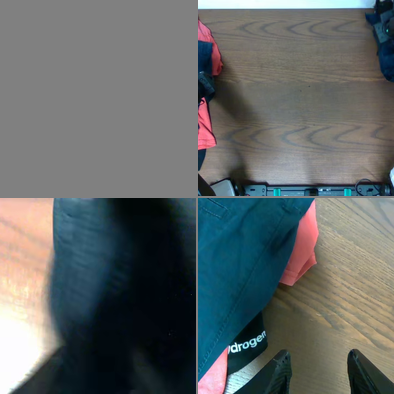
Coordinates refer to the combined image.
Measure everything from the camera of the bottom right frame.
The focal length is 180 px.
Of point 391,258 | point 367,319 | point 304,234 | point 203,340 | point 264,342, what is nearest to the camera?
point 203,340

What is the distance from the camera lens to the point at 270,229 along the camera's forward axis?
202 mm

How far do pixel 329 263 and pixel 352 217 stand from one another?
0.101 m

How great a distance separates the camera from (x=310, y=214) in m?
0.249

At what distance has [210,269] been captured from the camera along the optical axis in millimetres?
175

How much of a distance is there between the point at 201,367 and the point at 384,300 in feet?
0.829

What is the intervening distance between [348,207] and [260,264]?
0.197 m

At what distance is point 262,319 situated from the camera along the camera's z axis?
0.199 meters

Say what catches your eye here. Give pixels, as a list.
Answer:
- black band (245,345)

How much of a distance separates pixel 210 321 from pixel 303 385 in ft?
0.426

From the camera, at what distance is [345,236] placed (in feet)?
0.908

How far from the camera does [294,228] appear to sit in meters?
0.217

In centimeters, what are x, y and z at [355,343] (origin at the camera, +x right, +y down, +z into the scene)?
(8.4, 6.8, 24.2)

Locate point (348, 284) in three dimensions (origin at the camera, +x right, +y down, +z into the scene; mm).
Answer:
(79, -18, 259)

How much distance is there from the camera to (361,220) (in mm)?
292

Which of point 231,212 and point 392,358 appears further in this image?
point 392,358

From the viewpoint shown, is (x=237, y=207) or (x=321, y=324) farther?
(x=321, y=324)

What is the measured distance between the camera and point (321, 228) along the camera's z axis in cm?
26.9
